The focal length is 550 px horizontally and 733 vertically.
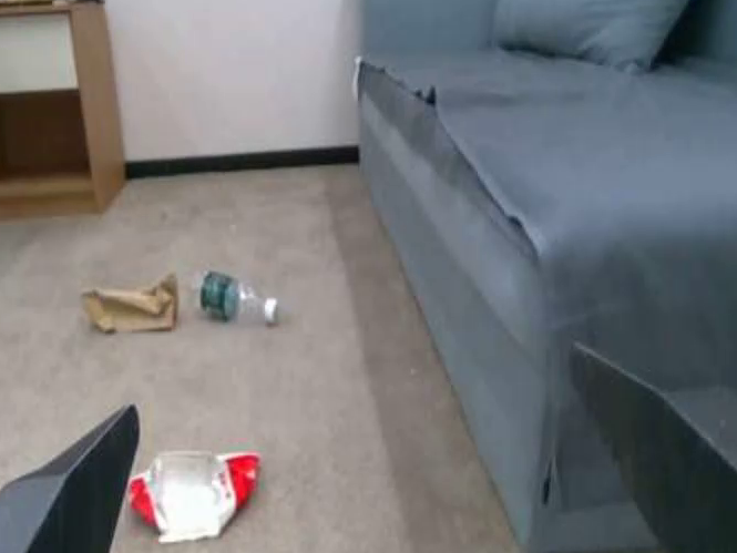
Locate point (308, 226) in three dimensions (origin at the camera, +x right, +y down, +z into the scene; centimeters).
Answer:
(-15.7, -9.7, 140.9)

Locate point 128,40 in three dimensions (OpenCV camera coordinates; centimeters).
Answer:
(-76.8, -56.7, 168.9)

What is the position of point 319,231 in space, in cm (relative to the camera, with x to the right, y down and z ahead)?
(-12.6, -8.6, 137.9)

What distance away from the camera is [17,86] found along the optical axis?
1385 mm

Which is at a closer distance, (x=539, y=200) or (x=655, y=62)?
(x=539, y=200)

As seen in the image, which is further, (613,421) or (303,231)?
(303,231)

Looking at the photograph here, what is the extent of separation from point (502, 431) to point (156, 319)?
0.657m

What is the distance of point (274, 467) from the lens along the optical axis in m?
0.696

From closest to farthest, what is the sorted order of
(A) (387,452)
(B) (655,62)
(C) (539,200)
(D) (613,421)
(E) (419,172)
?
1. (D) (613,421)
2. (C) (539,200)
3. (A) (387,452)
4. (E) (419,172)
5. (B) (655,62)

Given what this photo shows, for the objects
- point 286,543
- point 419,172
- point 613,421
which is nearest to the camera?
point 613,421

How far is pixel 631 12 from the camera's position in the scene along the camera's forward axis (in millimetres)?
1118

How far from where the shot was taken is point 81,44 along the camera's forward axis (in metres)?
1.431

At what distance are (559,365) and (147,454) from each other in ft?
1.748

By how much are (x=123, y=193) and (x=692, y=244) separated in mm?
1586

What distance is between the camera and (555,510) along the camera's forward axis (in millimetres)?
500

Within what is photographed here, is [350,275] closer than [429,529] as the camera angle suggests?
No

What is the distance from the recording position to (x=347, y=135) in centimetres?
188.1

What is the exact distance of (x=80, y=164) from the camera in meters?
1.642

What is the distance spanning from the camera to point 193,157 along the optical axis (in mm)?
1817

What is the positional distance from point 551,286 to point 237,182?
1.412m

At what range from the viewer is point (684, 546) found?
0.332 feet

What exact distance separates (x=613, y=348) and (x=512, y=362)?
0.352 ft

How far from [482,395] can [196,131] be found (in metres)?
1.419
